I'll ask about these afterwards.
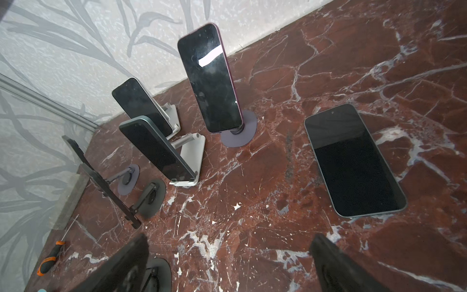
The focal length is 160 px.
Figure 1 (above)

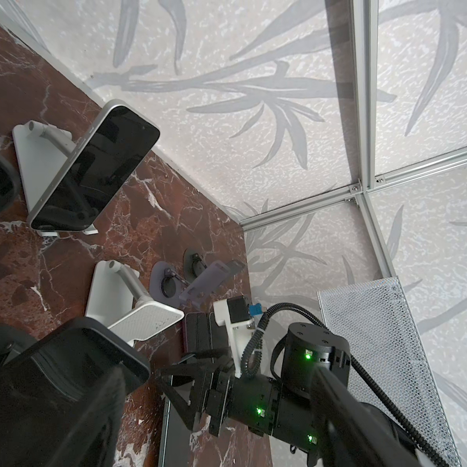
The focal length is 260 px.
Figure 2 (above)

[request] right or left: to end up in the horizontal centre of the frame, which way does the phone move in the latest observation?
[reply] right
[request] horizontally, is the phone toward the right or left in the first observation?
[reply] right
